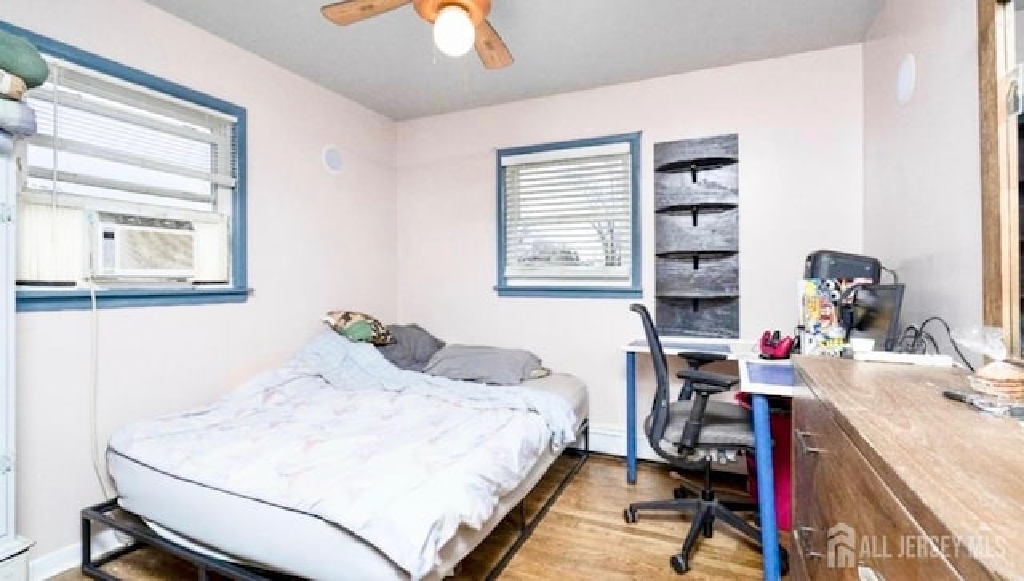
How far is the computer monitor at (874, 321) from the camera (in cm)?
174.6
